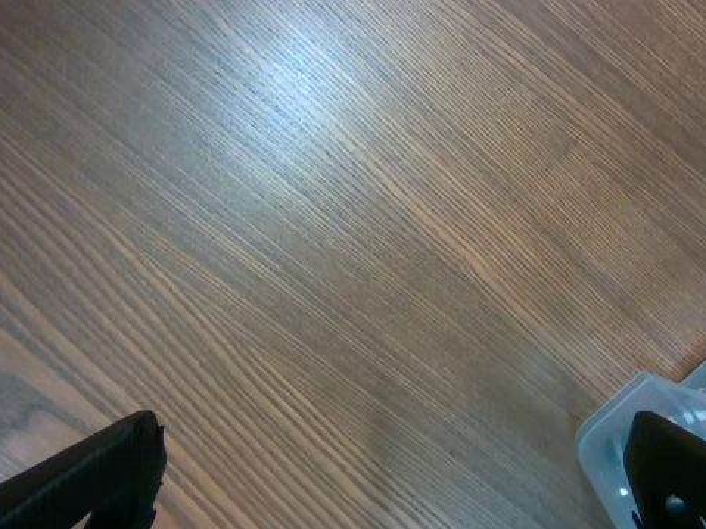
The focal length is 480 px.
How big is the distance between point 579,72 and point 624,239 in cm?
10.2

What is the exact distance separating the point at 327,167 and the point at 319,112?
1.26 inches

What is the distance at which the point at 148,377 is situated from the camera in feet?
1.001

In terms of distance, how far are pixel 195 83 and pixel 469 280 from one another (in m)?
0.199

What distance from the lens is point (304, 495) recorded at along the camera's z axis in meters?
0.302

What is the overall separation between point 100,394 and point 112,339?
1.39 inches

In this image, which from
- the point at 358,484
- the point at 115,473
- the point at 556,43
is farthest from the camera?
the point at 358,484

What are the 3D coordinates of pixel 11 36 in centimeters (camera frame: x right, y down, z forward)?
(-19.8, -13.3, 29.8)

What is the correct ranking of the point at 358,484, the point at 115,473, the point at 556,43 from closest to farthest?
the point at 115,473, the point at 556,43, the point at 358,484

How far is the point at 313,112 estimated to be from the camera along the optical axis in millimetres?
284

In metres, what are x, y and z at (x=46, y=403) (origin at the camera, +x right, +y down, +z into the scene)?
(-0.188, 0.086, 0.312)

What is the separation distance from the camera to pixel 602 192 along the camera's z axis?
27.1 centimetres

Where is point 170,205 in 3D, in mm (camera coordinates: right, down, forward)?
(-107, -35, 296)

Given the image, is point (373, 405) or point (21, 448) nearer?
point (373, 405)

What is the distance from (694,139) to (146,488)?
317 millimetres

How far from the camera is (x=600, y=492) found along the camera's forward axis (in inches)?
11.11

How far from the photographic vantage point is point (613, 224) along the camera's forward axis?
0.271 meters

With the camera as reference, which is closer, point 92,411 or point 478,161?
point 478,161

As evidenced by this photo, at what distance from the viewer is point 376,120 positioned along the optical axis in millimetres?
281

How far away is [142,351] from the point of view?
304 mm

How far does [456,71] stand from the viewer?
0.274m

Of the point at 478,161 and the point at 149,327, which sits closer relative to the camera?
the point at 478,161

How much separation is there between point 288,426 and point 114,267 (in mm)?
142
